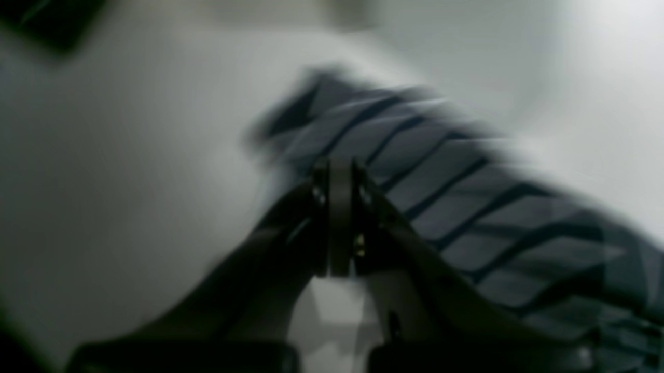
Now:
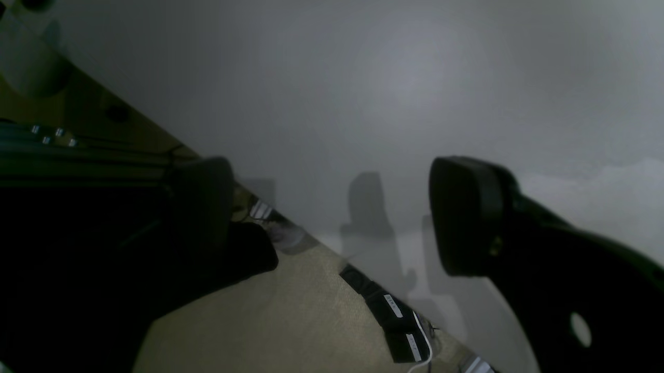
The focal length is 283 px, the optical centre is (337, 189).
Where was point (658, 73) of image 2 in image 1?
[332, 290]
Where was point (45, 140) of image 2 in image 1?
out of view
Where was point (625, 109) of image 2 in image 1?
[313, 319]
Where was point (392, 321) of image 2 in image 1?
out of view
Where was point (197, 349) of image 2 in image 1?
out of view
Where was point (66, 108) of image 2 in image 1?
out of view
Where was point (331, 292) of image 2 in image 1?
out of view
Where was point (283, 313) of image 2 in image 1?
out of view
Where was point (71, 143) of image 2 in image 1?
out of view
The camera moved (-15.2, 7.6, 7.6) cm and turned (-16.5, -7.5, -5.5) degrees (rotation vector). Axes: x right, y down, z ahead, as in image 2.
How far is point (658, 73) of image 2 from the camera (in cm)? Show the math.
Match in image 1: (332, 290)
Lens distortion: too large to triangulate
Estimated depth ≈ 14.7 cm
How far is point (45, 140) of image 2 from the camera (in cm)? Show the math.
Match in image 1: out of view, so can't triangulate
Estimated depth ≈ 35.3 cm
